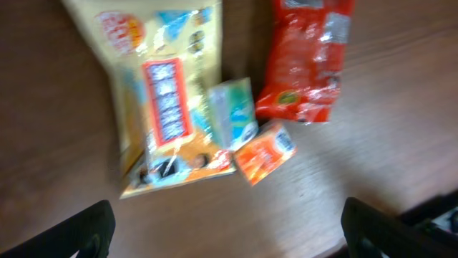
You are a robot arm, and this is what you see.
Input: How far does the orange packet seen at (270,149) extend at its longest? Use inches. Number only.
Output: 2.9
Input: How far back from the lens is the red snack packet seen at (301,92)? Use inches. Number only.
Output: 11.2
